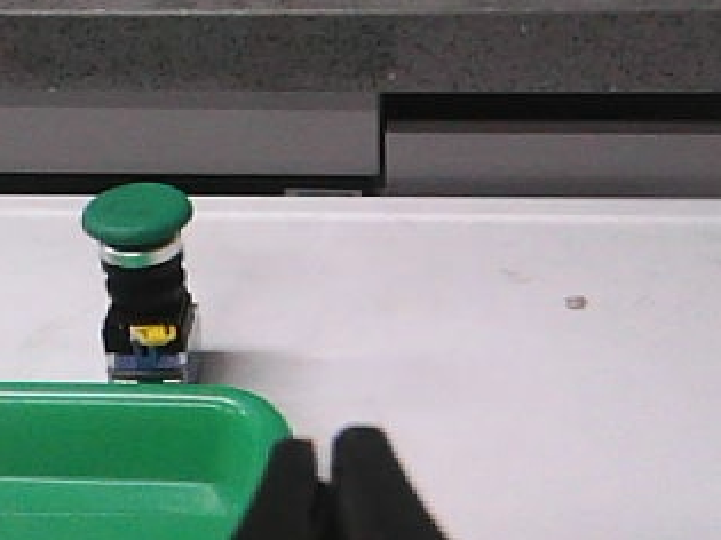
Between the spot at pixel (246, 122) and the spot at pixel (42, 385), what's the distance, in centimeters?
Approximately 21 centimeters
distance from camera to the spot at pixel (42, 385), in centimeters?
Approximately 38 centimeters
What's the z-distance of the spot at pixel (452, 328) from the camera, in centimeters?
Approximately 46 centimeters
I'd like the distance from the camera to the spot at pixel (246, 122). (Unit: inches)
Approximately 22 inches
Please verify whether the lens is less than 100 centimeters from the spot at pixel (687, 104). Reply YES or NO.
YES
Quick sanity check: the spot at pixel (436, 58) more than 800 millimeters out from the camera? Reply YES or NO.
NO
